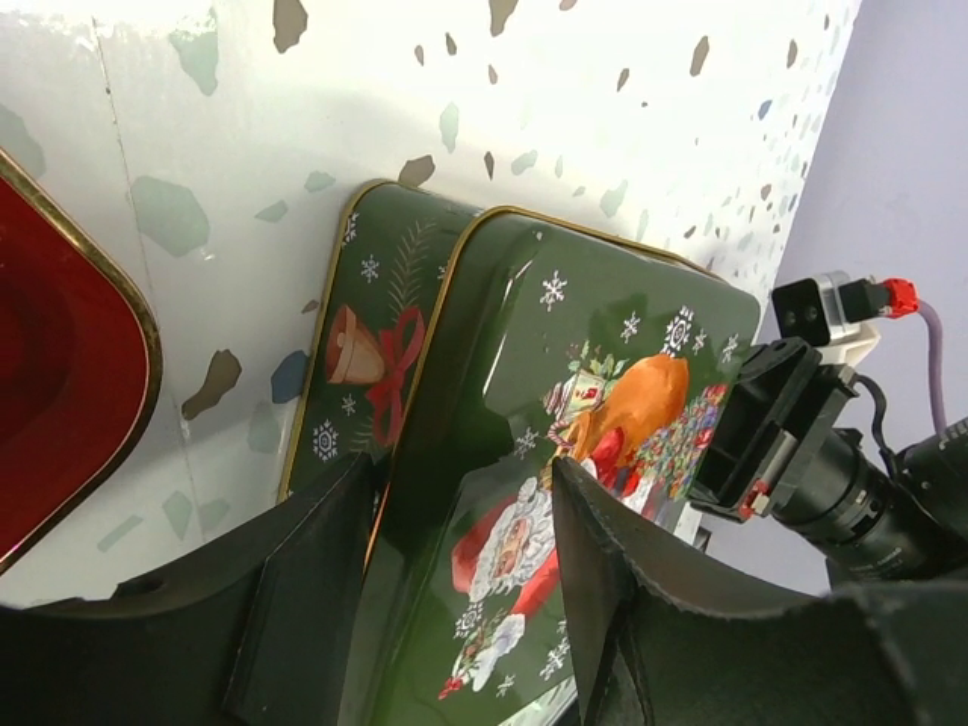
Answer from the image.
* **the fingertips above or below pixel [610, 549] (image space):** above
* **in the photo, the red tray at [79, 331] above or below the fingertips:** above
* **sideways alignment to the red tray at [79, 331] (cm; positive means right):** -7.2
